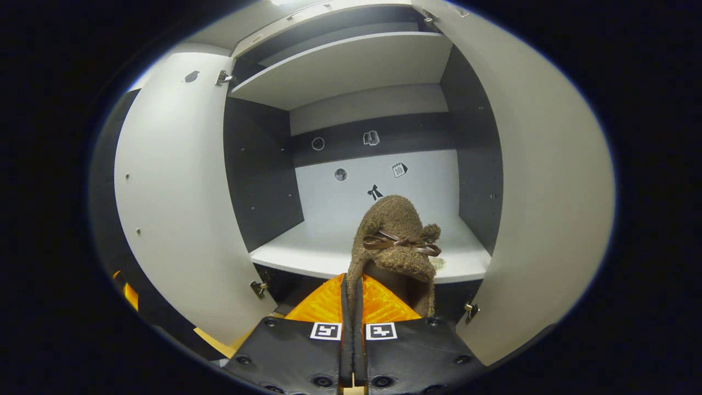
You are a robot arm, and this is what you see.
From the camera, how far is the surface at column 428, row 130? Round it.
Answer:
40 centimetres from the camera.
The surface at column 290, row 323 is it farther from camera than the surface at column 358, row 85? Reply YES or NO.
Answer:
NO
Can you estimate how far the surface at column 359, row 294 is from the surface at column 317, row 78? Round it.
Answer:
46 centimetres
